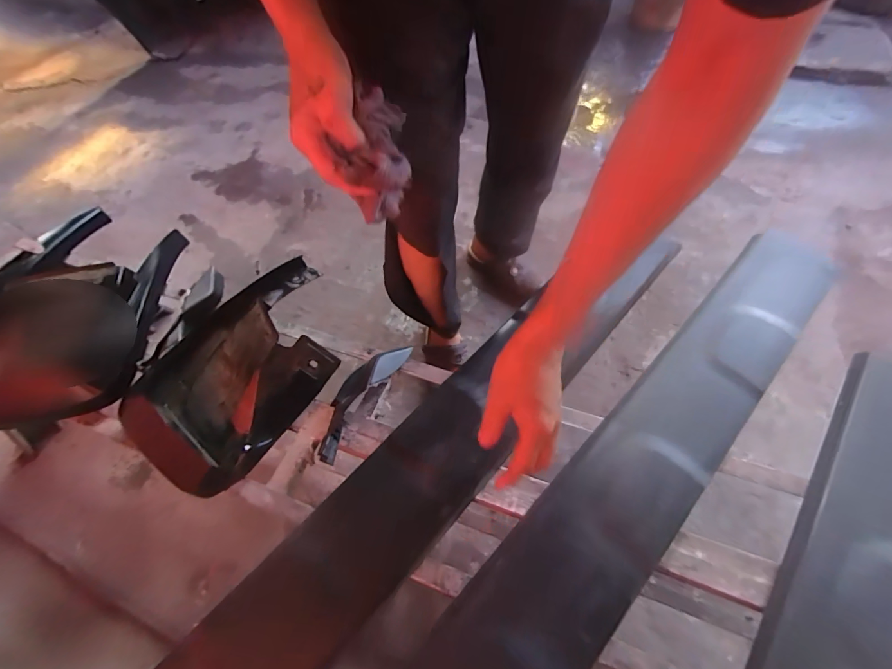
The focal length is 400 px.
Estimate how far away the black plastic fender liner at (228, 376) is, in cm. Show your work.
Endpoints: (319, 273), (140, 451)
Actual size: about 38.3 cm
Size in the image = sqrt((319 - 140)^2 + (451 - 273)^2) = 252 px
Depth = focal length * actual size / size in the image = 400 * 38.3 / 252 = 60.8 cm
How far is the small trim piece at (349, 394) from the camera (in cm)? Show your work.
Endpoints: (400, 347), (319, 461)
Actual size: about 20.0 cm
Size in the image = sqrt((400 - 319)^2 + (461 - 347)^2) = 140 px
Depth = focal length * actual size / size in the image = 400 * 20.0 / 140 = 57.1 cm
